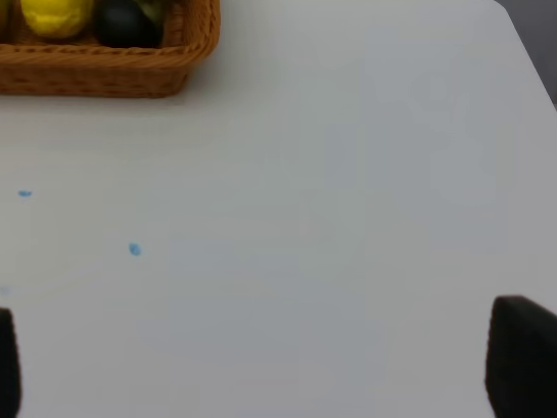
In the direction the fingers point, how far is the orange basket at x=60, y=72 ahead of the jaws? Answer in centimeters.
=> about 40.3 cm
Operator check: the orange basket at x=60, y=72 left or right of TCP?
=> left
